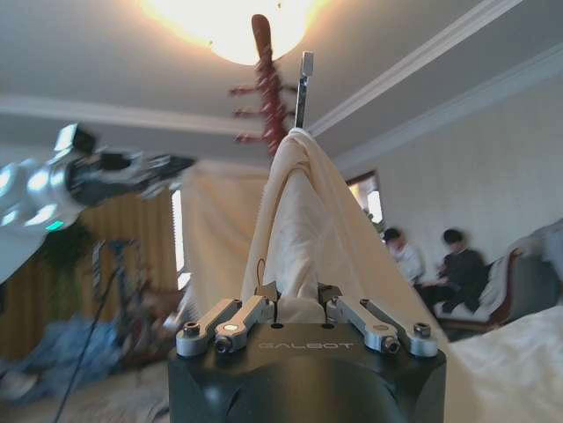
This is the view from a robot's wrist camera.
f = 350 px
Is the point at column 39, row 271 more remote from the camera than the point at column 18, row 58?
Options: No | Yes
Yes
Please compute the straight-line distance between the point at column 18, row 58 and the point at column 532, row 42.
Options: 8.00 meters | 4.05 meters | 15.82 meters | 31.26 meters
4.05 meters
More than 7 meters between the camera and the point at column 510, row 223?
Options: No | Yes
No
